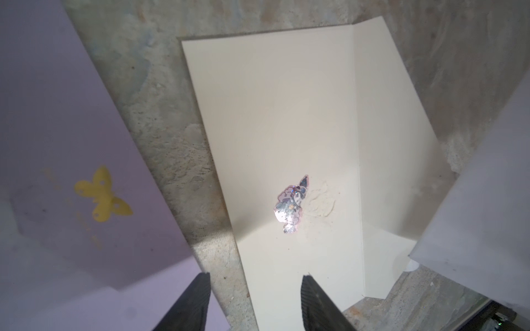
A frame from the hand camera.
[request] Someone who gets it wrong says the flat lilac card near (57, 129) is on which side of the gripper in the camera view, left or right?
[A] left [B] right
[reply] B
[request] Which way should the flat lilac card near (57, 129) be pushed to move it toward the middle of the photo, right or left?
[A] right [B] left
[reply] A
